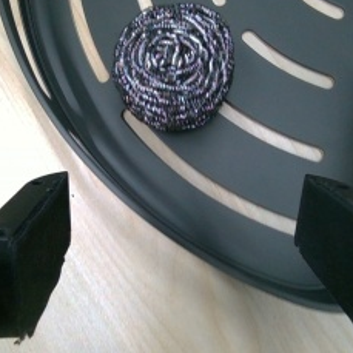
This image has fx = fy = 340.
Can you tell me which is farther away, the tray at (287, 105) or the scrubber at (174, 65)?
tray
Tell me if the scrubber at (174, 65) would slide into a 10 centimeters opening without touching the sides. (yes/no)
yes
